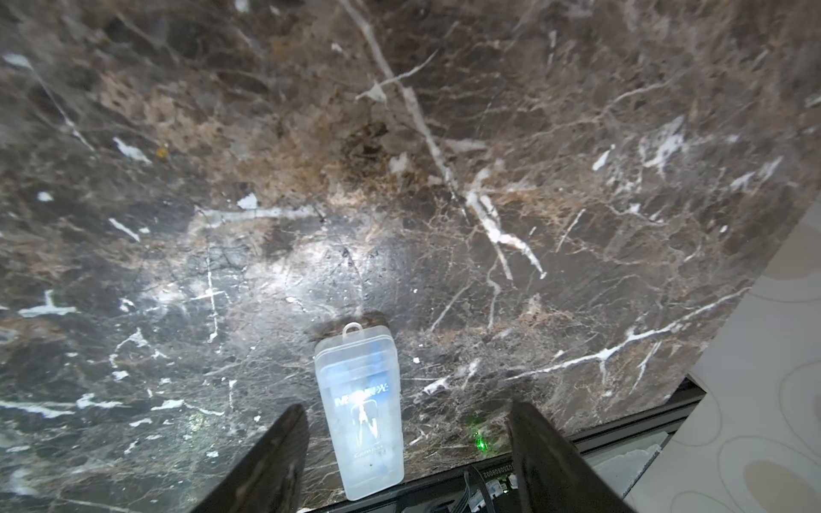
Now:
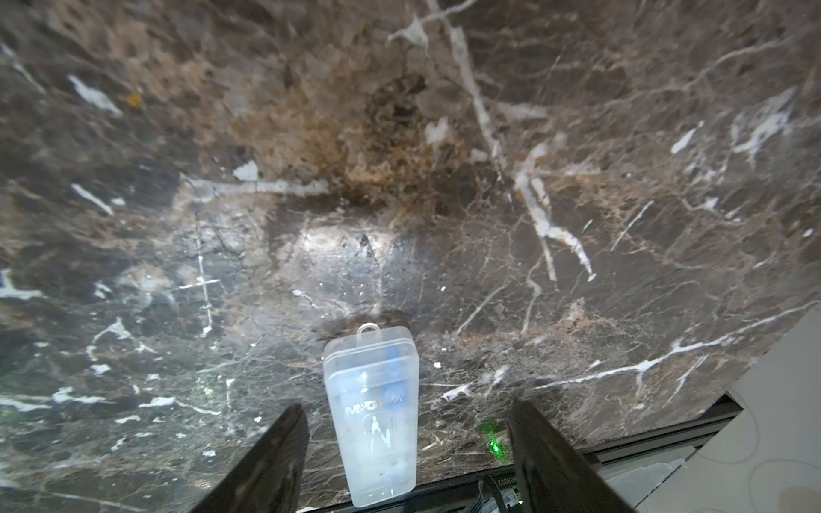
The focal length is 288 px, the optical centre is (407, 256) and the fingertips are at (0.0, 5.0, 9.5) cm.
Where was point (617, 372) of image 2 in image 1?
[581, 361]
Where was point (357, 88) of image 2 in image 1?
[334, 134]
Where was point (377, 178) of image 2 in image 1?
[353, 202]
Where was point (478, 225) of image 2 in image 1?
[440, 235]
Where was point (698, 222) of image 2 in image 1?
[627, 224]
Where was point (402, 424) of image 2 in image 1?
[386, 414]
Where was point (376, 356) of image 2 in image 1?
[359, 351]
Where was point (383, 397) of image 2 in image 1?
[368, 388]
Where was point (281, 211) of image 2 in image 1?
[276, 232]
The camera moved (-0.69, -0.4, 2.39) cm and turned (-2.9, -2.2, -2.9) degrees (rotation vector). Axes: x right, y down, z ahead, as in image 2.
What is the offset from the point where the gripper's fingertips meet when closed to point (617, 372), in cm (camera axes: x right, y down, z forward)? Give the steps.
Same point in image 1: (581, 361)
Lens distortion: small
Corrected for the turn = (581, 361) rotated by (2.9, 2.2, 2.9) degrees = (588, 356)
Shift in x = 588 - 617 = -29 px
Pixels from centre = 588 - 407 = 181 px
Depth = (focal length · move right - pixels from centre · move ahead) / shift = (288 · (-0.69) - 181 · 2.39) / (-29) = (-198.72 - 432.59) / (-29) = -631.31 / (-29) = 21.8 cm
Right of the camera ≈ 16.0 cm
Down from the camera ≈ 8.2 cm
Offset = (right, down, depth) - fingertips = (16.0, 8.2, 21.8) - (0.0, 5.0, 9.5) = (16.0, 3.2, 12.3) cm
Would the fingertips close on that exact spot? no
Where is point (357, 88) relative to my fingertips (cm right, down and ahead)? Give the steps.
Same point in image 1: (334, 134)
Lens distortion: small
Corrected for the turn = (334, 134) rotated by (2.9, 2.2, 2.9) degrees = (351, 114)
Shift in y = 114 - 88 = 26 px
Pixels from centre = 114 - 256 = -142 px
Depth = (focal length · move down - pixels from centre · move ahead) / shift = (288 · (-0.4) - (-142) · 2.39) / 26 = (-115.2 - (-339.38)) / 26 = 224.18 / 26 = 8.6 cm
Right of the camera ≈ -1.5 cm
Down from the camera ≈ -4.7 cm
Offset = (right, down, depth) - fingertips = (-1.5, -4.7, 8.6) - (0.0, 5.0, 9.5) = (-1.5, -9.7, -0.9) cm
Would the fingertips close on that exact spot? no
